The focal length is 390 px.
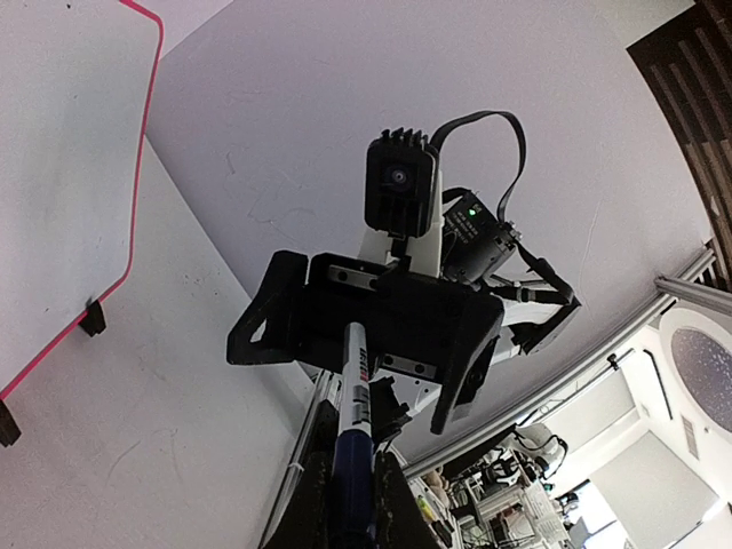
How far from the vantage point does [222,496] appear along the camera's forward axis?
0.343 metres

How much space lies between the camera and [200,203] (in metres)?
0.728

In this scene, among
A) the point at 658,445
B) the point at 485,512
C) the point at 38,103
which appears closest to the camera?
the point at 38,103

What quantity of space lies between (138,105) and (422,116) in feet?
1.685

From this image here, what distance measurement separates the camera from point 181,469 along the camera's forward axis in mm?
323

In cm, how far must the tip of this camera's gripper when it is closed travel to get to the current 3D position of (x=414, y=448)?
79.6

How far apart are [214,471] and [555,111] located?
2.686ft

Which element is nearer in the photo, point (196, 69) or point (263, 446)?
point (263, 446)

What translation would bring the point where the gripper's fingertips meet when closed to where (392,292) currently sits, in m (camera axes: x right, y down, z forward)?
(0.021, -0.038, 0.133)

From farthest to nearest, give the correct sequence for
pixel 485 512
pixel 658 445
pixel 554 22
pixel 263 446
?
pixel 658 445, pixel 485 512, pixel 554 22, pixel 263 446

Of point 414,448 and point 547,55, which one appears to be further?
point 414,448

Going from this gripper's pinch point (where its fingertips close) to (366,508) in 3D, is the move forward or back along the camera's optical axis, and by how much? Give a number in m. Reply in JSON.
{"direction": "back", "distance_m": 0.020}

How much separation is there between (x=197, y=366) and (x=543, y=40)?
2.787 feet

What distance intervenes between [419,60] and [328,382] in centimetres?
66.2

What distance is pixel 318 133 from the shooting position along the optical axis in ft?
2.305

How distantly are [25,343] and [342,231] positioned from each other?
1.874ft

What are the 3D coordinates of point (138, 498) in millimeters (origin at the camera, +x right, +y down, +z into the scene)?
(-186, 197, 257)

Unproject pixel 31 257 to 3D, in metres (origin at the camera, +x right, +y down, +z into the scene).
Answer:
(-0.229, -0.007, 0.208)

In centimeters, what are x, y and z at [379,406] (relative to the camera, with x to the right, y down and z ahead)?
(3.2, 19.8, 53.2)

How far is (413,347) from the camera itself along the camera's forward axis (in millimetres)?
222

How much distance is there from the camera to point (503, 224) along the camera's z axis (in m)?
0.270

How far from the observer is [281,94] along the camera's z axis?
2.286 feet

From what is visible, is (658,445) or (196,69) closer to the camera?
(196,69)

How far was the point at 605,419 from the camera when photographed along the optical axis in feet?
13.526

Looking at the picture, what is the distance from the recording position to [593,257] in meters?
0.698

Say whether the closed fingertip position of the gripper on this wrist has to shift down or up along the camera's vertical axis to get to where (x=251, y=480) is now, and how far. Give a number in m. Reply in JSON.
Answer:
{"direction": "down", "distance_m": 0.199}

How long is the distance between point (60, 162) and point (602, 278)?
879 mm
